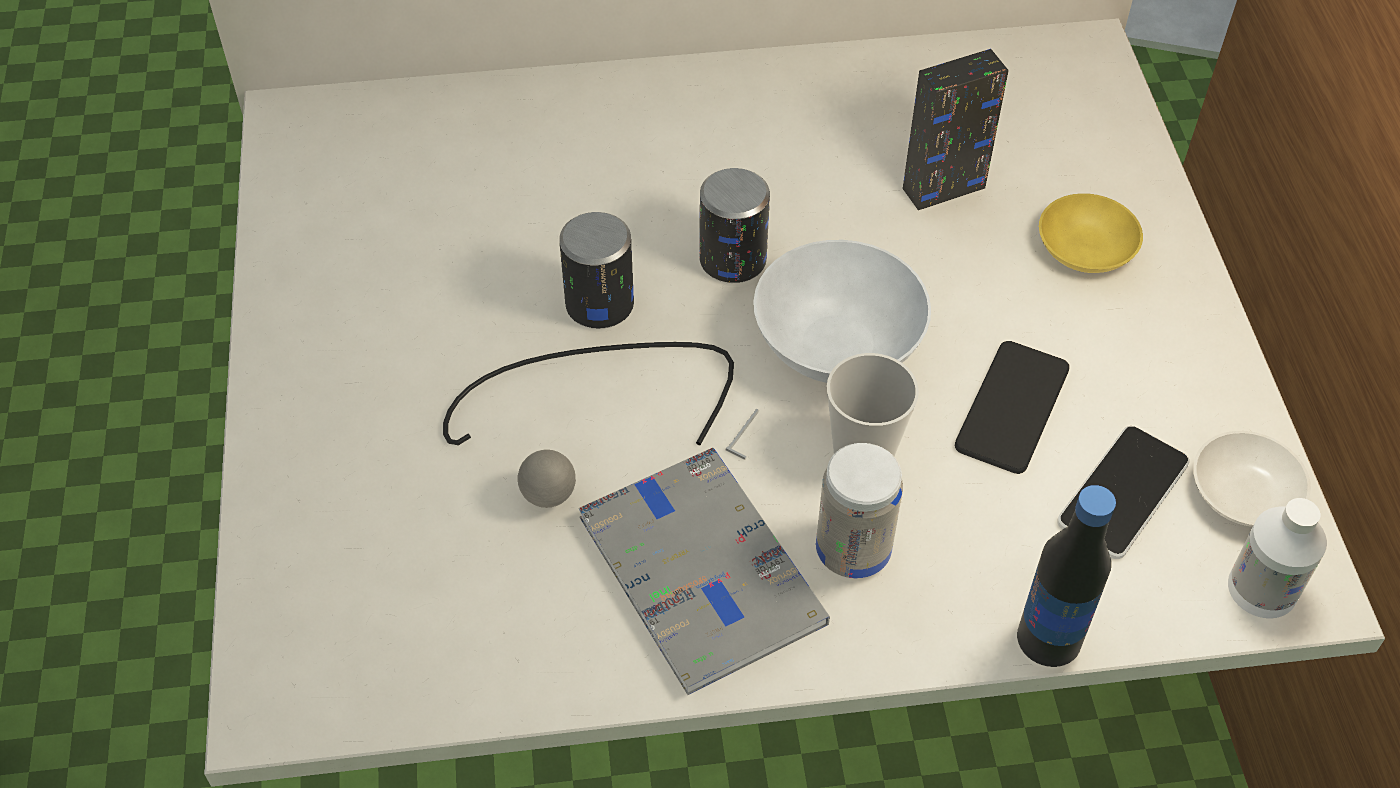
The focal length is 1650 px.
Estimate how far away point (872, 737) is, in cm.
236.8
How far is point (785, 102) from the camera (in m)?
1.98
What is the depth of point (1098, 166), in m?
1.92
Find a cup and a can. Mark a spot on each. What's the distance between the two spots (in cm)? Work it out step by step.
Cup: at (870, 401), depth: about 165.9 cm
Can: at (734, 225), depth: about 172.8 cm
Offset in the image plane: about 22.8 cm
Depth offset = 172.8 - 165.9 = 6.9 cm
Distance = sqrt(offset in the image plane^2 + depth offset^2) = sqrt(22.8^2 + 6.9^2) = 23.8 cm
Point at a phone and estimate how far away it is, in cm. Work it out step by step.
Position in the image: (1012, 407)
Edges: (978, 392), (1046, 421)
Size in pixels = sqrt((1046 - 978)^2 + (421 - 392)^2) = 74 px
True size: about 7.5 cm
Distance = focal length * true size / size in pixels = 1650 * 7.5 / 74 = 167.2 cm
